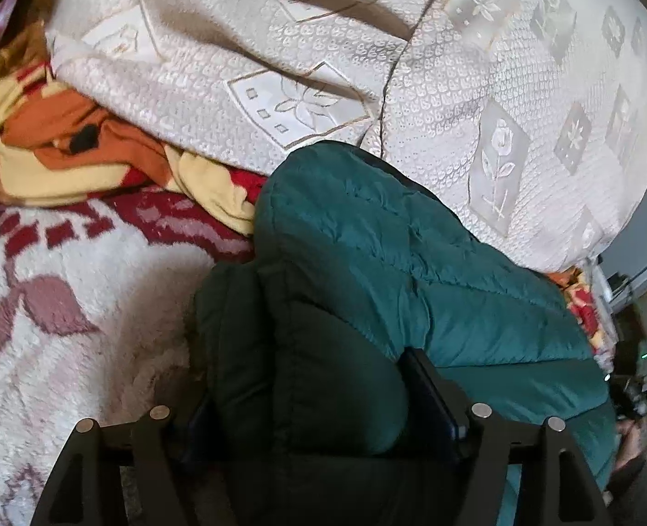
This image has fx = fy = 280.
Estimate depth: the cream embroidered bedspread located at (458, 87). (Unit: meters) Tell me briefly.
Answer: Approximately 0.251 m.
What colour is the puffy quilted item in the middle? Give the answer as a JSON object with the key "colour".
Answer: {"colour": "dark green"}
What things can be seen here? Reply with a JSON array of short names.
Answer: ["puffy quilted garment", "pale embroidered bedspread", "white and dark red patterned blanket", "orange, yellow and red fabric", "black gripper fingers"]
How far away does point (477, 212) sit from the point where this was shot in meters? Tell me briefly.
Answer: About 0.302 m from the camera.
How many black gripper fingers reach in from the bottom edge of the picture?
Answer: Two
